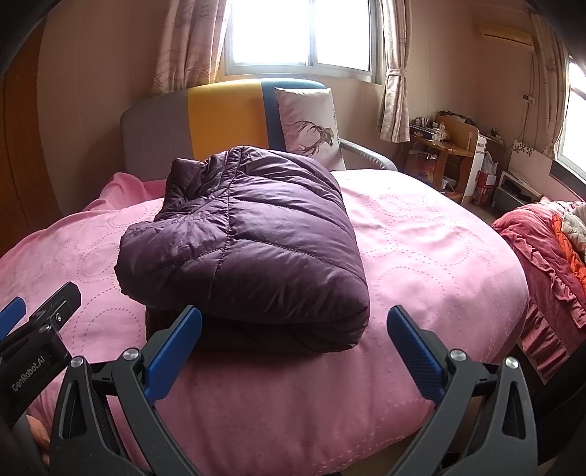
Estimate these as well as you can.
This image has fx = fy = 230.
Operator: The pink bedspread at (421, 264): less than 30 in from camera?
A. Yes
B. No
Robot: A
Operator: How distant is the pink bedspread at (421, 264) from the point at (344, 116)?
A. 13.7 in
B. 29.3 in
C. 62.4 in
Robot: C
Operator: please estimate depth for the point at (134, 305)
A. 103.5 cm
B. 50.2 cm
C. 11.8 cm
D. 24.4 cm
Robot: D
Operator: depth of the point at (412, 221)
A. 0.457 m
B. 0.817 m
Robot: A
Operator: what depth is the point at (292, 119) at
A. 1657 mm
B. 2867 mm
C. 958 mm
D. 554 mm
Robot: C
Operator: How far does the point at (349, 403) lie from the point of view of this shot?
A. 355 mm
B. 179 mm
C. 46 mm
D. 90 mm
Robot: B
